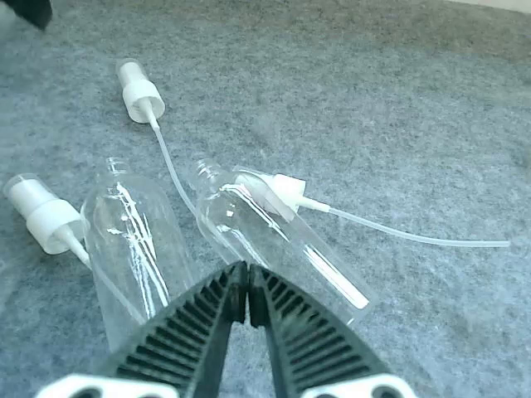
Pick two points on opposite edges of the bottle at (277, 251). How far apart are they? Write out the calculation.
Actual size ≈ 12.4 cm
Opposite edges: (191, 171), (352, 321)
Size in pixels = sqrt((352 - 191)^2 + (321 - 171)^2) = 220 px
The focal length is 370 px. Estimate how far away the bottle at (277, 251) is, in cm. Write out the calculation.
Depth = focal length * actual size / size in pixels = 370 * 12.4 / 220 = 20.9 cm
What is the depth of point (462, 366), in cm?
17.8
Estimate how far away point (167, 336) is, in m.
0.091
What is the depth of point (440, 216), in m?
0.227
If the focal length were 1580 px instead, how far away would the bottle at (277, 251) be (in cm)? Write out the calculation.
Depth = focal length * actual size / size in pixels = 1580 * 12.4 / 220 = 89.1 cm
